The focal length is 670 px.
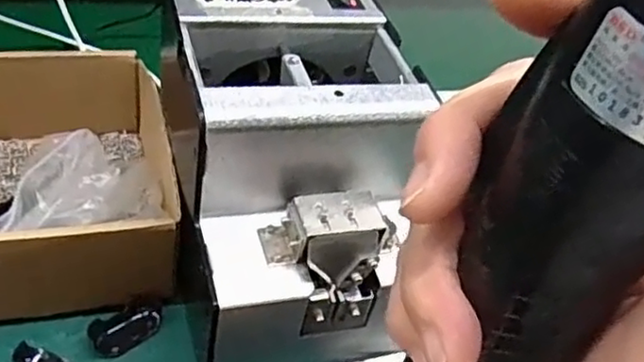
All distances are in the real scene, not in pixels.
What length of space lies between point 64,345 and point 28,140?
0.180m

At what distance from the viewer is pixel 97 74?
475mm

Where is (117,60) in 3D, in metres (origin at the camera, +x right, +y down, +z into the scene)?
(-0.142, -0.083, 0.469)

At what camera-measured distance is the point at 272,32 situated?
38.7cm

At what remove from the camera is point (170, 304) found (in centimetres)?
40.1

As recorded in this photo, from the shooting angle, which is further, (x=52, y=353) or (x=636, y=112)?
(x=52, y=353)

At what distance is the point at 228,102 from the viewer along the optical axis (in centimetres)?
31.7

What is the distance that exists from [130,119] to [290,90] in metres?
0.214

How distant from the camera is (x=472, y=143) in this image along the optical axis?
0.506ft

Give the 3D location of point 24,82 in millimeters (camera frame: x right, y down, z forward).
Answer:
(-204, -67, 463)

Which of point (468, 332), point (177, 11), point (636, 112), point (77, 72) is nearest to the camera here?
point (636, 112)

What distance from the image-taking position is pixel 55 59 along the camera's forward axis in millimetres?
462

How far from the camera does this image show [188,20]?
0.366 metres

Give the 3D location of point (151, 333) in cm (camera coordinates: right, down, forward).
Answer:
(-10.0, 8.9, 38.7)

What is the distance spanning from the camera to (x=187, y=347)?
1.260 ft

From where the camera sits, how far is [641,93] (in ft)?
0.367

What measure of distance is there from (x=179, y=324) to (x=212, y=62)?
154 mm

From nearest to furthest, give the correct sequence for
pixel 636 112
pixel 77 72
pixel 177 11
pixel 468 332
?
pixel 636 112
pixel 468 332
pixel 177 11
pixel 77 72

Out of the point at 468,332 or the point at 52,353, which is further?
the point at 52,353

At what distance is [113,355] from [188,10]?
19.7cm

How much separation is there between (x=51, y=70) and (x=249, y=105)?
0.702ft

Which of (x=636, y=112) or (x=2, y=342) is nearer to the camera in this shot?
(x=636, y=112)

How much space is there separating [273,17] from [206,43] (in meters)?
0.041
